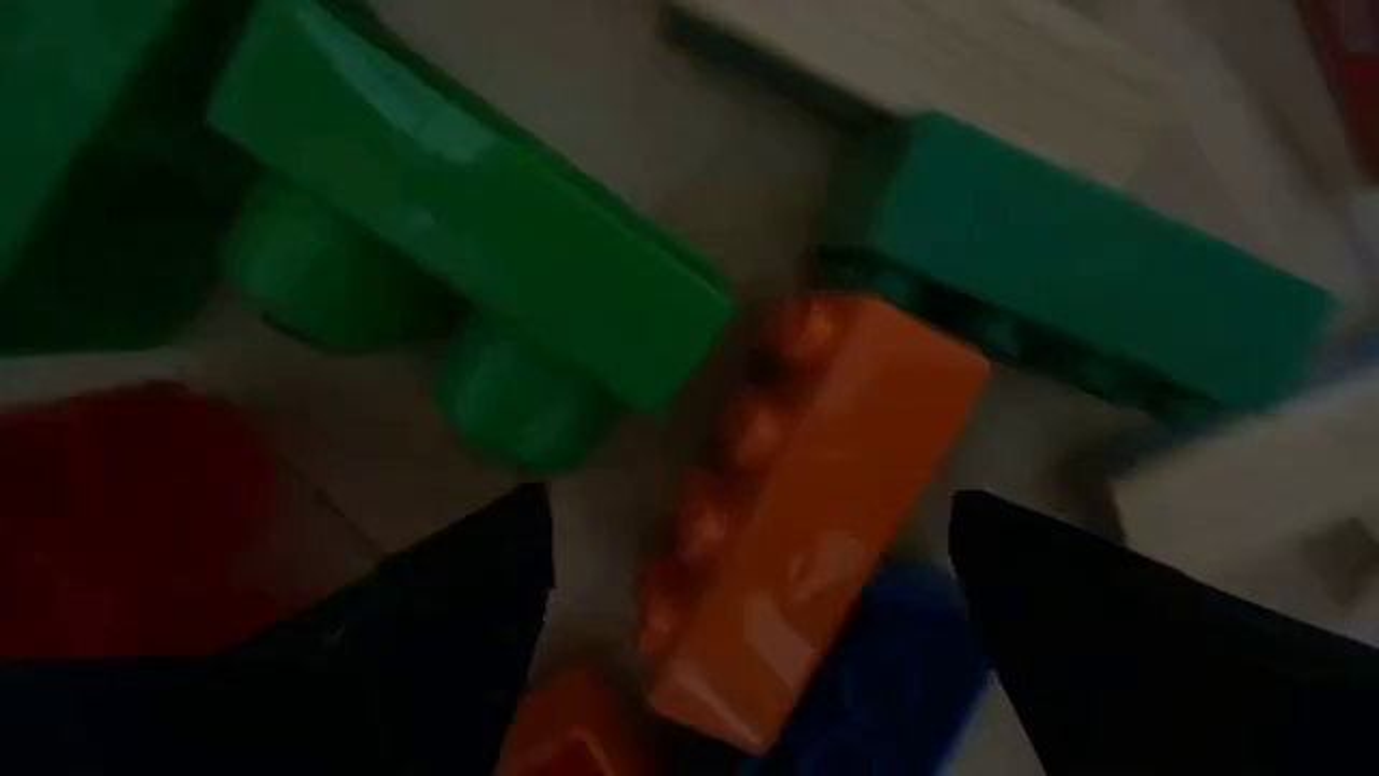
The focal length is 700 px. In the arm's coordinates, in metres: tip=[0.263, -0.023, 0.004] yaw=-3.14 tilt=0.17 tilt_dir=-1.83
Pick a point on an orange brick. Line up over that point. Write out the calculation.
Orange brick: pixel (809, 507)
Where the gripper would land: (762, 511)
Gap right in the picture ≈ 0.004 m
Gap up in the picture ≈ 0.007 m
Picture right, in the arm's axes = (cos(yaw), sin(yaw)) = (cos(-3.14), sin(-3.14)) = (-1.000, -0.002)
Picture up, in the arm's axes = (-sin(yaw), cos(yaw)) = (0.002, -1.000)
Move = gap right × picture right + gap up × picture up = 0.004 × (-1.000, -0.002) + 0.007 × (0.002, -1.000) = (-0.004, -0.007) m
New position = tip + move = (0.263, -0.023) + (-0.004, -0.007) = (0.259, -0.030) m
Length of the move = √((-0.004)² + (-0.007)²) = 0.008 m
Lined up before moving (within 0.02 m)? 0.008 < 0.02, so yes
